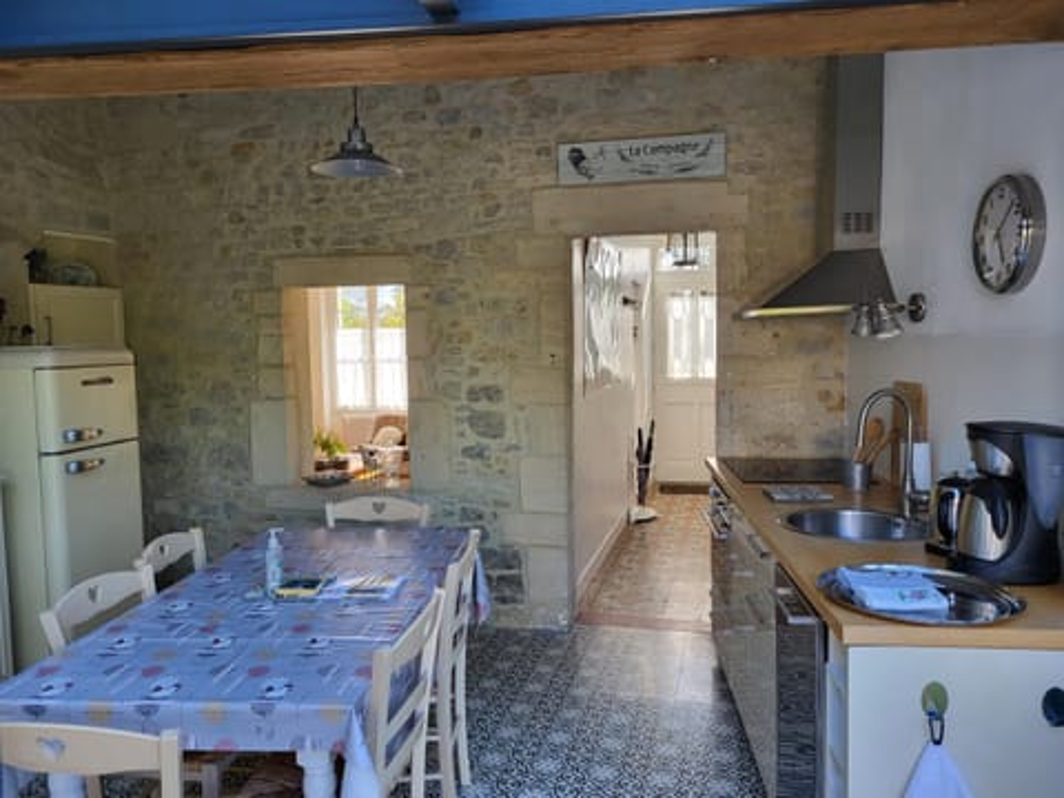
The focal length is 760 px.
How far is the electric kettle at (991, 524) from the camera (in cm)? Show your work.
Opposite edges: (987, 475), (987, 563)
Actual size ~ 22.4 cm
Size in the image = 563 - 475 = 88 px
Depth = focal length * actual size / size in the image = 760 * 22.4 / 88 = 193.5 cm
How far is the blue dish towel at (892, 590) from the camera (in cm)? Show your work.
Opposite edges: (841, 589), (944, 594)
Actual size ~ 24.5 cm
Size in the image = sqrt((944 - 841)**2 + (594 - 589)**2) = 103 px
Depth = focal length * actual size / size in the image = 760 * 24.5 / 103 = 180.8 cm
